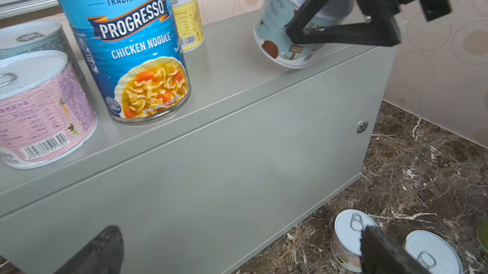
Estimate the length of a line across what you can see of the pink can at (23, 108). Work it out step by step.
Actual span ≈ 9.4 cm
Edges: (0, 60), (50, 163)
Apparent span = sqrt((50 - 0)^2 + (163 - 60)^2) = 114 px
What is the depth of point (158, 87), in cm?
21.1
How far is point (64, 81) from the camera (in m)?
0.191
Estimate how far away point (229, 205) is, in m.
0.339
